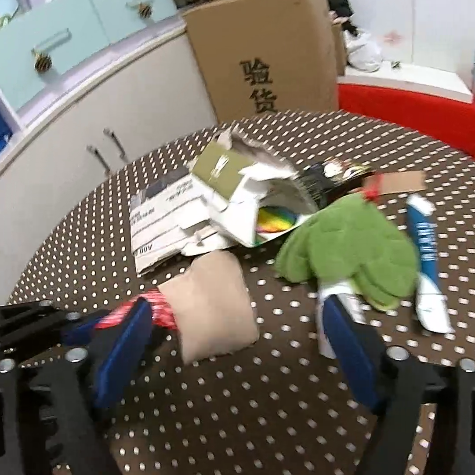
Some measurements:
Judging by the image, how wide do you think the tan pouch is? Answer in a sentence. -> That'd be about 48 mm.
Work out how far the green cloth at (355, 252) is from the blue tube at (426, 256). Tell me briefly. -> Roughly 51 mm.
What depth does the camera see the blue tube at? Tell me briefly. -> Close to 136 mm.
